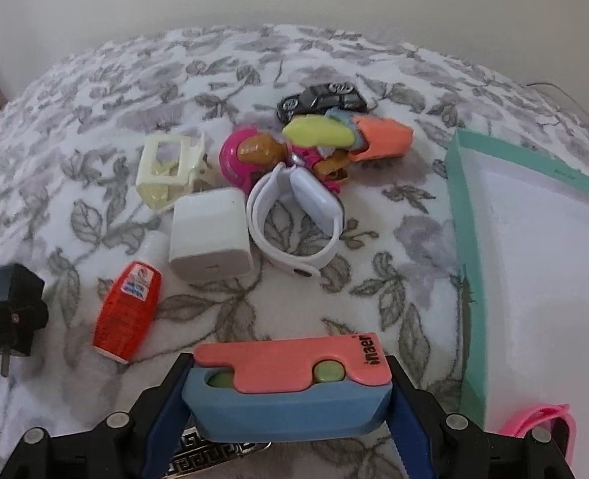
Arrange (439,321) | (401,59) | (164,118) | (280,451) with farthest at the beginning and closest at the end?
1. (401,59)
2. (164,118)
3. (439,321)
4. (280,451)

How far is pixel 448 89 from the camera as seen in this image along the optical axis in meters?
0.283

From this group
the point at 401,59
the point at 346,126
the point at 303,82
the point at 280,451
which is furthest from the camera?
the point at 401,59

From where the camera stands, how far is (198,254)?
14.6 centimetres

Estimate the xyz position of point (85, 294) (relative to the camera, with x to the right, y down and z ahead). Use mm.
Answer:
(-131, 31, 162)

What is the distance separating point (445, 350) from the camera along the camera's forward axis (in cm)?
13.9

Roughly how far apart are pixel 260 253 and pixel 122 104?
273 mm

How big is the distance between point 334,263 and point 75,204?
0.207 metres

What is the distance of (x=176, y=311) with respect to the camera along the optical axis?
15.6cm

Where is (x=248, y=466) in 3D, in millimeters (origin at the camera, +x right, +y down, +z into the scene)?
(-20, 99, 111)

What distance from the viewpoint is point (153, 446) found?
60 mm

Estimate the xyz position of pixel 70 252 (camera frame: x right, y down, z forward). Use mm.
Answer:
(-158, 4, 181)

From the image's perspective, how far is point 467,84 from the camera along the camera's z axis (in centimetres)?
29.6

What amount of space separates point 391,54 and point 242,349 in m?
0.385

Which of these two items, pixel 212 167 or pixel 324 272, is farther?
pixel 212 167

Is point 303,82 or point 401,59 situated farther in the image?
point 401,59

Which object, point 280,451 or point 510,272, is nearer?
point 280,451

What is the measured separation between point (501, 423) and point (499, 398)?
0.044ft

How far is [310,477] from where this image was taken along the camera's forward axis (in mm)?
108

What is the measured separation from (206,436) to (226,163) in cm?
14.7

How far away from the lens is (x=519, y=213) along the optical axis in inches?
7.26

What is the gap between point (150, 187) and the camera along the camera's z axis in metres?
0.175

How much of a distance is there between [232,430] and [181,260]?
0.089 metres
